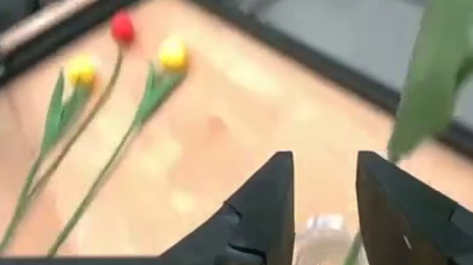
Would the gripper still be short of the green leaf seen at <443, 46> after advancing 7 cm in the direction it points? No
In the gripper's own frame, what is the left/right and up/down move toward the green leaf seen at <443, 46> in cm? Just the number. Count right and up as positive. +3.9, +2.3
